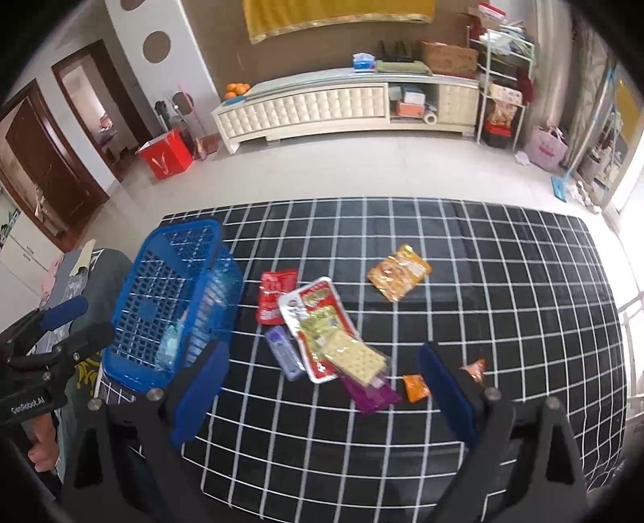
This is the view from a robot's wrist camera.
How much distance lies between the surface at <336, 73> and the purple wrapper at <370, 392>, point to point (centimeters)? My estimate is 165.8 centimeters.
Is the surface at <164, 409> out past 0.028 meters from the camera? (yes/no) yes
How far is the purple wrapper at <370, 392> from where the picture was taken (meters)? Looks like 0.282 meters.
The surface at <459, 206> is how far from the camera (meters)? Its depth is about 0.426 meters.
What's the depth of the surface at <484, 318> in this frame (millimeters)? Looks like 309 millimeters.
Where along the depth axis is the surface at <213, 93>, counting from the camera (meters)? It's about 1.431 meters away.
